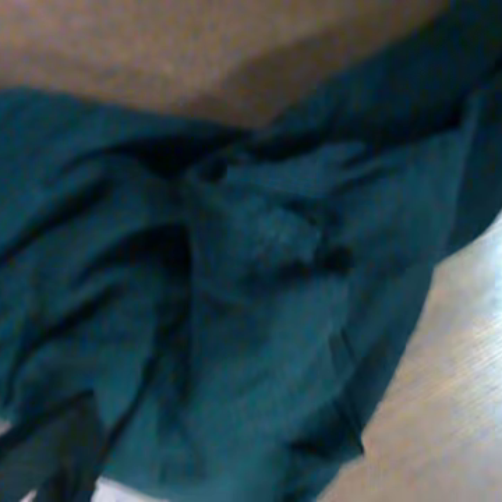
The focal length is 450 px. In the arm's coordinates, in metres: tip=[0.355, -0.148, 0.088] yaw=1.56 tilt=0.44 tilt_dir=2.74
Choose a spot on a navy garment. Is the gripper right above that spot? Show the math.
Navy garment: pixel (175, 262)
Where the gripper would land: (280, 333)
Gap right in the picture ≈ -0.039 m
Gap up in the picture ≈ 0.025 m
Picture right, in the arm's axes = (cos(yaw), sin(yaw)) = (cos(1.56), sin(1.56)) = (0.011, 1.000)
Picture up, in the arm's axes = (-sin(yaw), cos(yaw)) = (-1.000, 0.011)
Move = gap right * picture right + gap up * picture up = -0.039 * (0.011, 1.000) + 0.025 * (-1.000, 0.011) = (-0.025, -0.039) m
Goal = tip + move = (0.355, -0.148) + (-0.025, -0.039) = (0.330, -0.187) m
Length of the move = sqrt((-0.025)^2 + (-0.039)^2) = 0.046 m
Lined up (within 0.02 m)? 0.046 >= 0.02, so no
